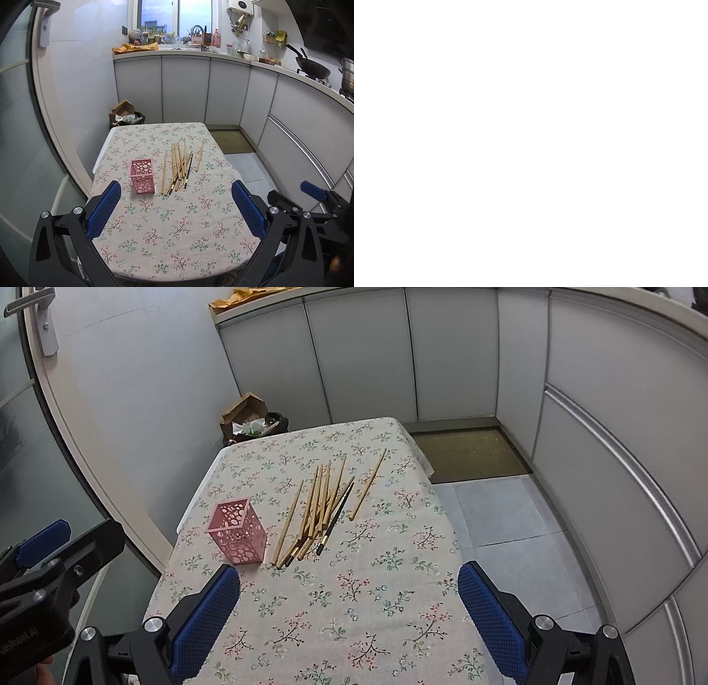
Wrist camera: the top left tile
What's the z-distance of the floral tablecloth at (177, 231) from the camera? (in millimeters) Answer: Close to 341 millimeters.
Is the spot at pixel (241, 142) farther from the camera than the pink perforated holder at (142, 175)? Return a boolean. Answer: True
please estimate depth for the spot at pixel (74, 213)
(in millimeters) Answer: Maybe 60 millimeters.
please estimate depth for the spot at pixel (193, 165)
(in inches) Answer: About 22.5 inches.
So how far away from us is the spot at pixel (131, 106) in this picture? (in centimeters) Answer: Depth: 100.7 centimeters.
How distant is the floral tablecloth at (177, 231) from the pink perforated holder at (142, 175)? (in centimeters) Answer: Estimated: 20.0 centimeters.
